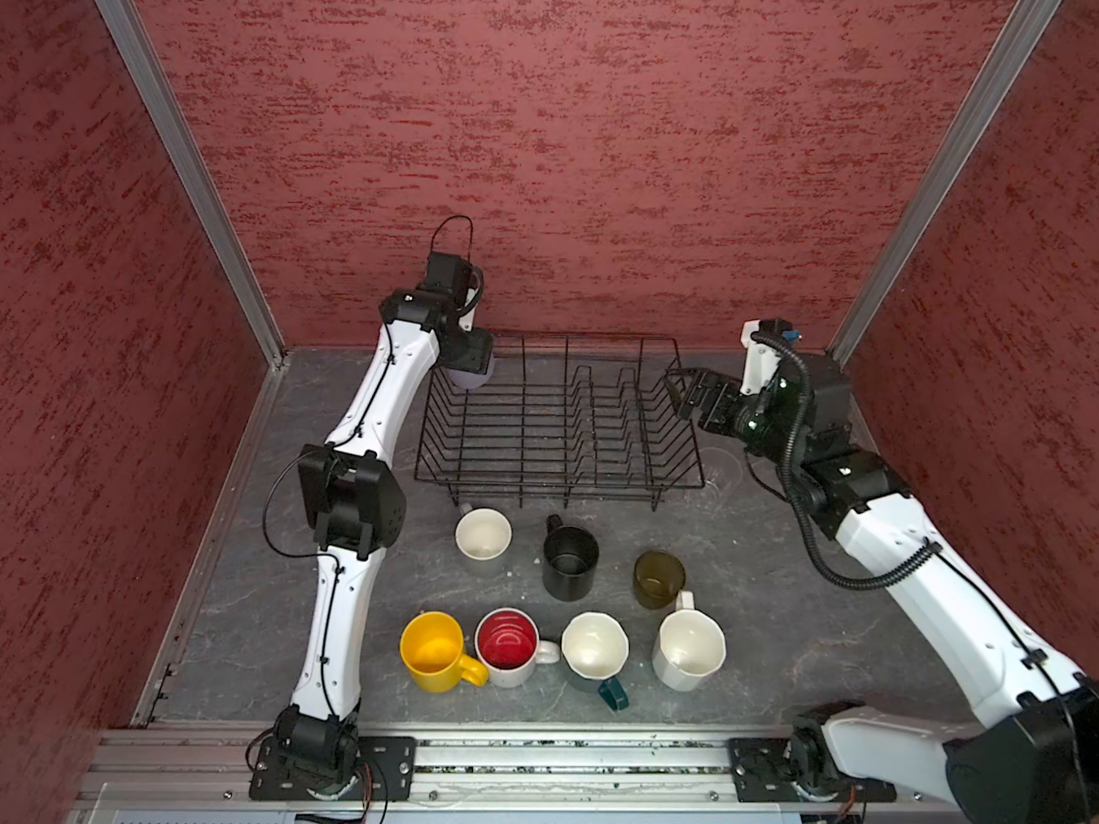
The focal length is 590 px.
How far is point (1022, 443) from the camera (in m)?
0.81
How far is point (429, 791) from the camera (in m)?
0.74
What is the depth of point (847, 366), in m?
1.27
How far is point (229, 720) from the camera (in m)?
0.80
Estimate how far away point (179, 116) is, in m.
0.89
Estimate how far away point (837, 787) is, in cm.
69.0
